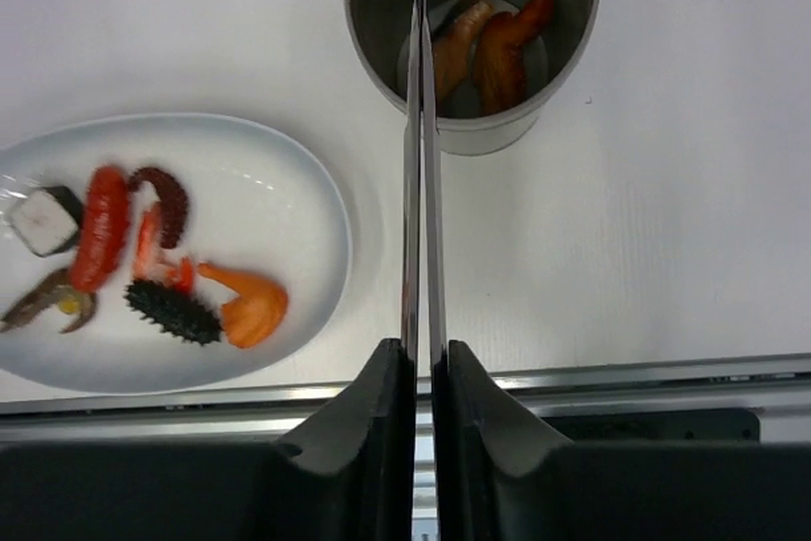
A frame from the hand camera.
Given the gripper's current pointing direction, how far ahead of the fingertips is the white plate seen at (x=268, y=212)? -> Roughly 20.3 centimetres.
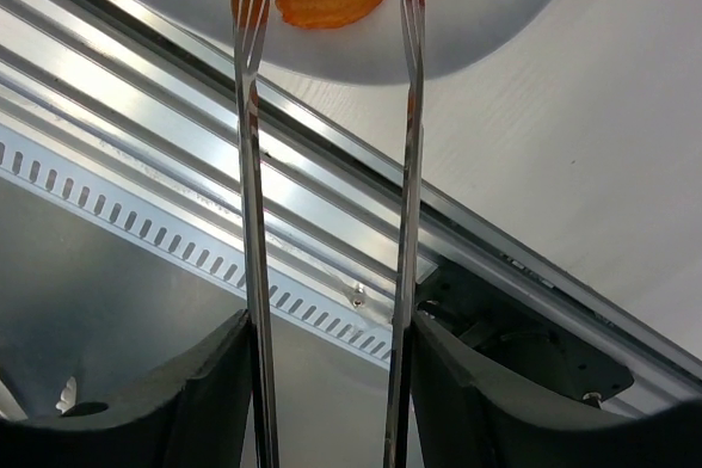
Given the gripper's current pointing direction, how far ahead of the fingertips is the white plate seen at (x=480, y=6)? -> Roughly 14.0 centimetres.
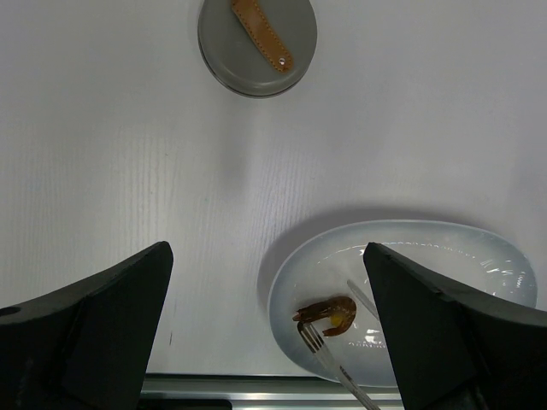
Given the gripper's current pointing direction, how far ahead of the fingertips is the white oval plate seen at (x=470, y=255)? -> Roughly 12.7 centimetres.
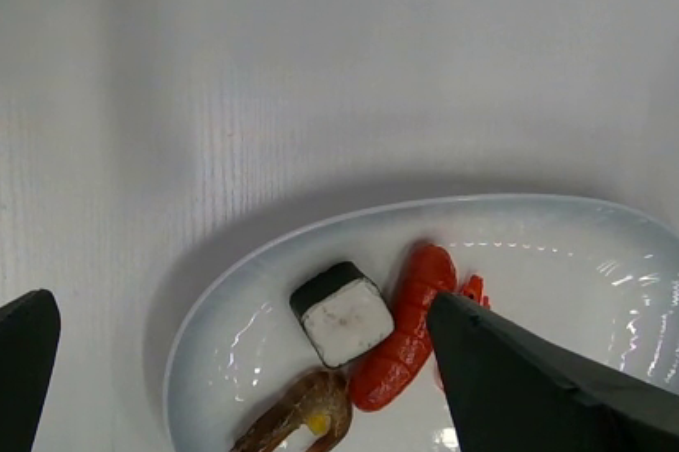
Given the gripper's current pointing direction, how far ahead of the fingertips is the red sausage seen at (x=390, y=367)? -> Roughly 7.7 centimetres.
